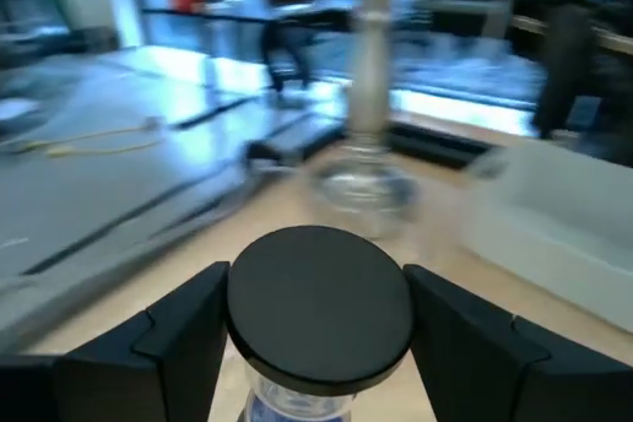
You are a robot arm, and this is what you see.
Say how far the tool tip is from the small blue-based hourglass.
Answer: 1.8 centimetres
